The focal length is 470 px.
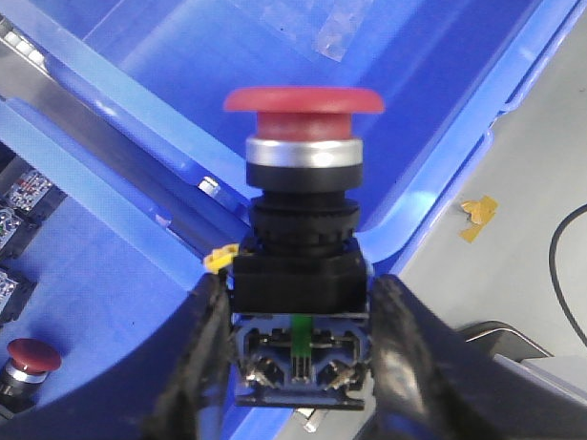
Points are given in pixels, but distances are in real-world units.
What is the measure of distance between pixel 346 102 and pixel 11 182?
1.117ft

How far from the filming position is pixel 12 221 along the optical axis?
353 mm

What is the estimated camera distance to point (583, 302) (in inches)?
44.45

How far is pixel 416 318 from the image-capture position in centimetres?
9.2

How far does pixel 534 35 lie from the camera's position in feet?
0.805

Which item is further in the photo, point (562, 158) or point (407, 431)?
point (562, 158)

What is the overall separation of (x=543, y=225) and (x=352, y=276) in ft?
3.967

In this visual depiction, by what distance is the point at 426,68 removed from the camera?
421 millimetres

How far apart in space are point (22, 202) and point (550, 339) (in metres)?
1.115

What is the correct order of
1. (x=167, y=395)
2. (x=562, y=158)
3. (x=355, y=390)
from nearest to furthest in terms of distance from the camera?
(x=167, y=395) < (x=355, y=390) < (x=562, y=158)

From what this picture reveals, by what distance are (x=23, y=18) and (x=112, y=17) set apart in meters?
0.187

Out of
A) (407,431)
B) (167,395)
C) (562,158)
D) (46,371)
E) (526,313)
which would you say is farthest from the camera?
(562,158)

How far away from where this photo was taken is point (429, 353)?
0.258 ft

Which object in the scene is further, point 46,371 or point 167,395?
point 46,371

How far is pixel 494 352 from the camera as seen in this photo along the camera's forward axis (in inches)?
38.16

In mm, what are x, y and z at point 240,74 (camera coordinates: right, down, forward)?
(-48, -129, 412)

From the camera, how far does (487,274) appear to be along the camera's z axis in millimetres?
1140

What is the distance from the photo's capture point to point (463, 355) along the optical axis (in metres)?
0.078

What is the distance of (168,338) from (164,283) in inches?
11.78

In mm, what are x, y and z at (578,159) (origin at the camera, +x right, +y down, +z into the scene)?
(725, -153, 1189)

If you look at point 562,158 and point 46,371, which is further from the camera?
point 562,158

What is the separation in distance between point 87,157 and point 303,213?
0.174 metres

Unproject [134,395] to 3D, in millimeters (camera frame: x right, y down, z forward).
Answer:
(-22, 24, 65)
